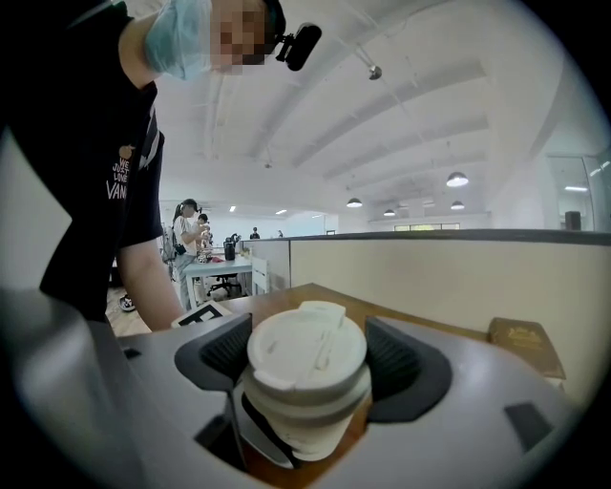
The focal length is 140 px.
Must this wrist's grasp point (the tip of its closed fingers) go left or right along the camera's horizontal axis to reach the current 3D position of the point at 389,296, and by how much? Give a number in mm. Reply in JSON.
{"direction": "right", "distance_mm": 305}

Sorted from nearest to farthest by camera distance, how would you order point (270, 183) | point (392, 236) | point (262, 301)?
point (392, 236) → point (262, 301) → point (270, 183)

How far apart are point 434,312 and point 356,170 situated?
197.89 inches

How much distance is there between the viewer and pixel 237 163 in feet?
12.160

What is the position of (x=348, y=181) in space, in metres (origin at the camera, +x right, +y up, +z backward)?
(1.570, 2.448, -5.194)

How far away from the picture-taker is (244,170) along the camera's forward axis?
3.856 metres

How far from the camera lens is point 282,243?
114.7 centimetres

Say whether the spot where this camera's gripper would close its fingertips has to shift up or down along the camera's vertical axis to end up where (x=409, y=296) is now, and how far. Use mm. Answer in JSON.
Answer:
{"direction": "down", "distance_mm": 120}

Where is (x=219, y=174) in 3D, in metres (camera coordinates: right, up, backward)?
(-2.541, 2.031, -3.498)

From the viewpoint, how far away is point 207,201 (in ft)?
11.278

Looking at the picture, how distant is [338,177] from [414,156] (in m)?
2.599

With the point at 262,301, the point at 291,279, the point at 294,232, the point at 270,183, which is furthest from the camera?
the point at 294,232

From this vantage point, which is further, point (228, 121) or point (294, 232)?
point (294, 232)

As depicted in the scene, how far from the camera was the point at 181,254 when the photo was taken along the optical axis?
1.331 m

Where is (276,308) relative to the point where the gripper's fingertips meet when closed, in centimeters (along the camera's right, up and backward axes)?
(-11.4, -18.6, -41.3)

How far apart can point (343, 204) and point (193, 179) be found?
17.188 ft

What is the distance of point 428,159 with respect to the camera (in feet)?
10.085

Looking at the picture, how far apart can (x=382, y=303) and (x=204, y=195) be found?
4563mm

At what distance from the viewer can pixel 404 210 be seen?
508.0 centimetres

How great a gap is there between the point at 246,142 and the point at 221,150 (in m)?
0.782

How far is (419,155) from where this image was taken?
304.2 cm

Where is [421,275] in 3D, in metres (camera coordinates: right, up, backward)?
(0.359, -0.096, -0.385)

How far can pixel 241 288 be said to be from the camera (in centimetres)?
287.7

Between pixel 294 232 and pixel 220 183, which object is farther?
pixel 294 232

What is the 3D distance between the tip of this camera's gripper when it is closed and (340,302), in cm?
51.0

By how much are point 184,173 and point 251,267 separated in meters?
3.910
